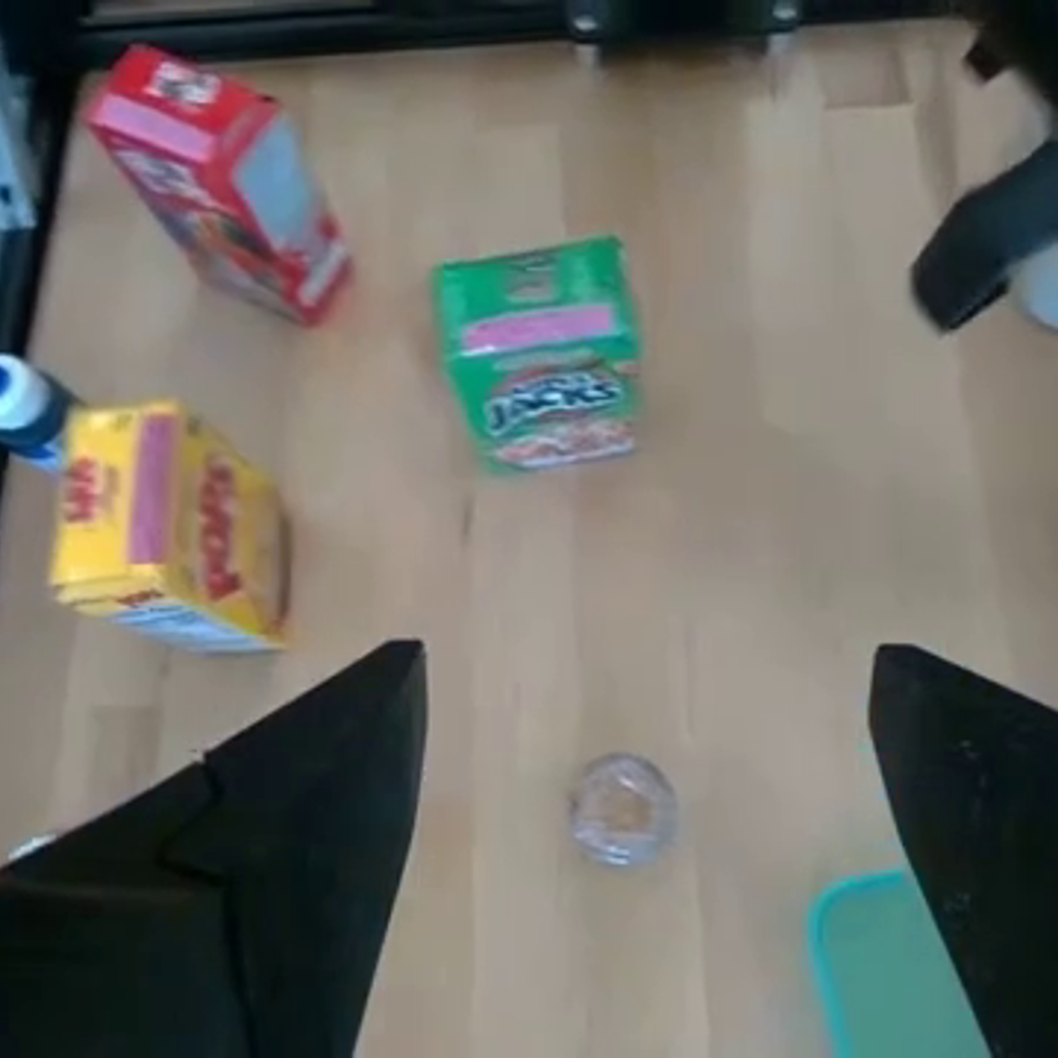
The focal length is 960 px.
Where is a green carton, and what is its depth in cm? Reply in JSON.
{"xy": [536, 318], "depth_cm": 34.1}
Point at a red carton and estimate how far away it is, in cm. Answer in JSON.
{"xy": [198, 136], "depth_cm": 37.8}
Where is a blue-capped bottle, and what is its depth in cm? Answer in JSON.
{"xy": [16, 398], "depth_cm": 38.0}
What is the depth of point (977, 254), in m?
0.236
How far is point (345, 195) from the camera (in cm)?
51.5
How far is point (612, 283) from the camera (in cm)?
34.6
